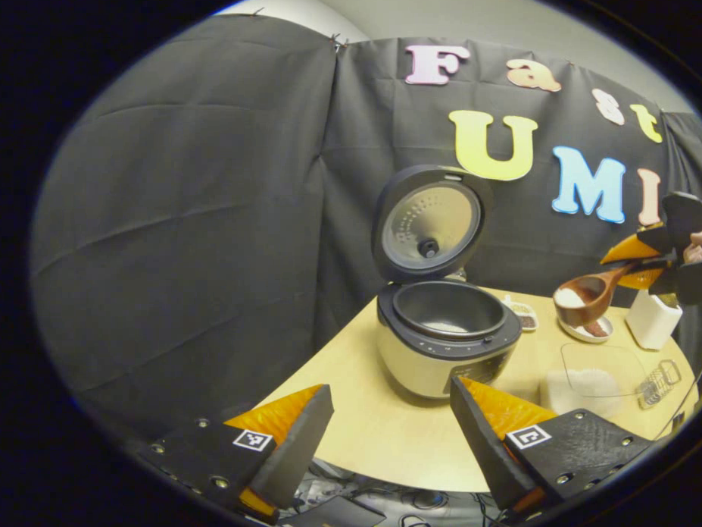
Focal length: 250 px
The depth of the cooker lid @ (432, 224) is 47.1 cm.
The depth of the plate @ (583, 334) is 42.6 cm.
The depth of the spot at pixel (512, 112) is 60.2 cm.
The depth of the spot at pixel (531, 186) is 68.0 cm.
